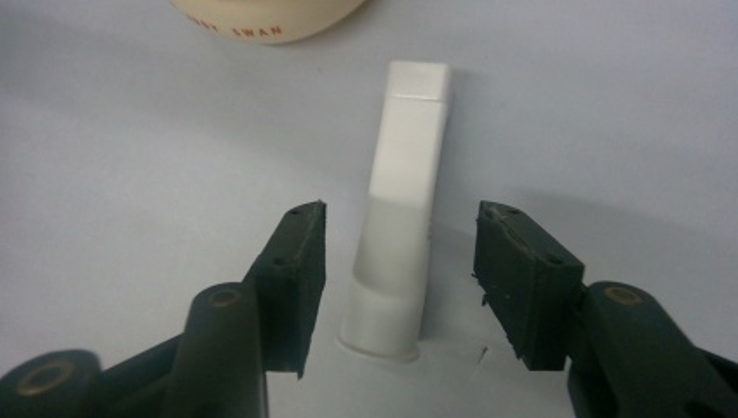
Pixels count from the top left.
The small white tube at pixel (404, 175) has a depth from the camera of 11.2 centimeters.
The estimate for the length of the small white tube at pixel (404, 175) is 8.6 centimeters.
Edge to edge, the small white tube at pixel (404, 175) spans 1.9 centimeters.
